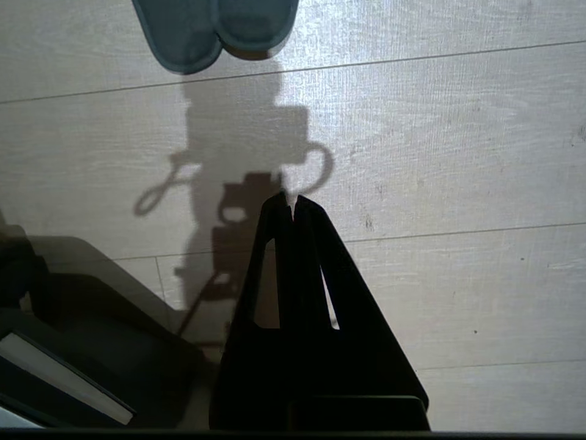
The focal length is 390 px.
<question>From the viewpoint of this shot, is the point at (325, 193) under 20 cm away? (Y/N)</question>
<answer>N</answer>
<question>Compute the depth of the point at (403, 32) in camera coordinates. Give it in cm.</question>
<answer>39.9 cm</answer>
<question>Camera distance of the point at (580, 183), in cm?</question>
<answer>46.4 cm</answer>
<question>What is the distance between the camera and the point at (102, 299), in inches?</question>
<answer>19.3 in</answer>
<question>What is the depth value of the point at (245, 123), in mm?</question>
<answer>422 mm</answer>
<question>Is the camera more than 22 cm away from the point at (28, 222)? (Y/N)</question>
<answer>Y</answer>
